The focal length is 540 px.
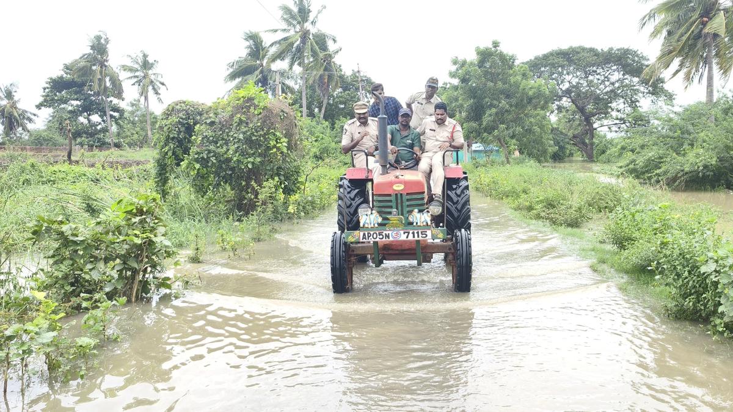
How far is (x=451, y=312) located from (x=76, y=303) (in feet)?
12.7

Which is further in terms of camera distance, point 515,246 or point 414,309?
point 515,246

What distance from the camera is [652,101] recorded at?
3788 cm

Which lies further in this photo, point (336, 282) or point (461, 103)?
point (461, 103)

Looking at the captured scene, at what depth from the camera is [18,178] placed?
559 inches

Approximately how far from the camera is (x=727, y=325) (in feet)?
15.9

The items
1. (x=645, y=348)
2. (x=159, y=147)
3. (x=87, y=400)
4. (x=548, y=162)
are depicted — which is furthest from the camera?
(x=548, y=162)

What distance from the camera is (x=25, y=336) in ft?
16.3

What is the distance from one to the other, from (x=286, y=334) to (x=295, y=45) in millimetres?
32006

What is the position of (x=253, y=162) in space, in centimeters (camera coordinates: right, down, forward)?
(-251, -96, 1193)

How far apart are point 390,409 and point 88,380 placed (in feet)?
7.95

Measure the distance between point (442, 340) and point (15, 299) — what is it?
3.82 metres

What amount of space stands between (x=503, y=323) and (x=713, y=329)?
1.89 m

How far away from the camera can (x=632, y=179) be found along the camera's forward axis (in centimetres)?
1730

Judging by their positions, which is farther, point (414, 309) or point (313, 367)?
point (414, 309)

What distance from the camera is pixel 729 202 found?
15.3 m

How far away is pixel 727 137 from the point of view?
1739 cm

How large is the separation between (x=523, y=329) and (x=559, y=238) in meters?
5.49

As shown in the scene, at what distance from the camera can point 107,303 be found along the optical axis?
4.89 m

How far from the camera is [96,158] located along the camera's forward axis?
3031cm

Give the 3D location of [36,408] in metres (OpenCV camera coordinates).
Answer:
(-2.33, 1.44, 3.81)

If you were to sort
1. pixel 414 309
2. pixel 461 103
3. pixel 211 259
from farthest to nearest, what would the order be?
pixel 461 103 → pixel 211 259 → pixel 414 309

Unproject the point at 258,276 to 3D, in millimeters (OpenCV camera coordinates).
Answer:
(-1564, 1013, 7758)
